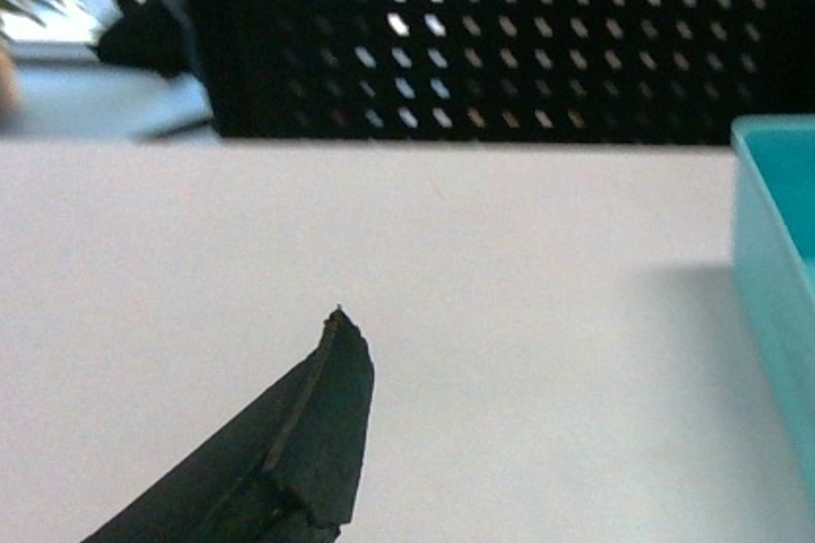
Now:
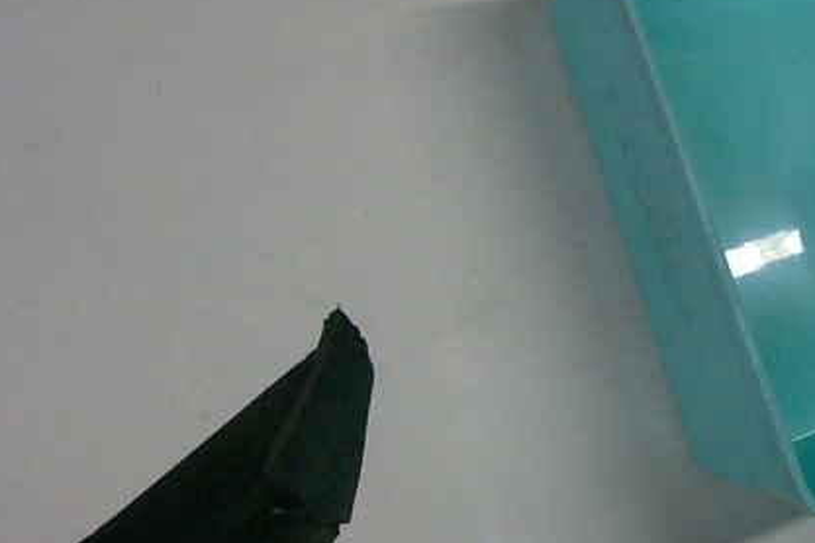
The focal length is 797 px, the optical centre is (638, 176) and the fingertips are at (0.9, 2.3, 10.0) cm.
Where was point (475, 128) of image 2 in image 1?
[667, 331]
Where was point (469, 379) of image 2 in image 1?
[642, 501]
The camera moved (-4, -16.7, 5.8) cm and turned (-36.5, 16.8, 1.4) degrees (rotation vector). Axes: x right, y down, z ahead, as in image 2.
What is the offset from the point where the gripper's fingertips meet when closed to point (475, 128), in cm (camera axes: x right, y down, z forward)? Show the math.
Match in image 1: (667, 331)
Lens distortion: small
Corrected for the turn = (667, 331) rotated by (36.5, -16.8, -1.4) degrees = (409, -210)
Disparity in y = -210 − 128 = -338 px
Pixels from centre = -210 − 176 = -386 px
Depth = (focal length × move down − pixels from centre × move ahead) ÷ disparity = (797 × (-16.7) − (-386) × 5.8) ÷ (-338) = (-13309.9 − (-2238.8)) ÷ (-338) = -11071.1 ÷ (-338) = 32.8 cm
Right of the camera = (x − centre x) × depth ÷ focal length = (475 − 638) × 32.8 ÷ 797 = -6.7 cm
Down from the camera = (y − centre y) × depth ÷ focal length = (128 − 176) × 32.8 ÷ 797 = -2.0 cm
Offset = (right, down, depth) − fingertips = (-6.7, -2.0, 32.8) − (0.9, 2.3, 10.0) = (-7.6, -4.3, 22.8) cm
Between the fingers? no
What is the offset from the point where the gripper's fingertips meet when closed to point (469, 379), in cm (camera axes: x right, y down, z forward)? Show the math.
Match in image 1: (642, 501)
Lens distortion: small
Corrected for the turn = (642, 501) rotated by (36.5, -16.8, -1.4) degrees = (400, -26)
Disparity in y = -26 − 379 = -405 px
Pixels from centre = -26 − 176 = -202 px
Depth = (focal length × move down − pixels from centre × move ahead) ÷ disparity = (797 × (-16.7) − (-202) × 5.8) ÷ (-405) = (-13309.9 − (-1171.6)) ÷ (-405) = -12138.3 ÷ (-405) = 30.0 cm
Right of the camera = (x − centre x) × depth ÷ focal length = (469 − 638) × 30.0 ÷ 797 = -6.4 cm
Down from the camera = (y − centre y) × depth ÷ focal length = (379 − 176) × 30.0 ÷ 797 = 7.6 cm
Offset = (right, down, depth) − fingertips = (-6.4, 7.6, 30.0) − (0.9, 2.3, 10.0) = (-7.3, 5.3, 20.0) cm
Between the fingers? no
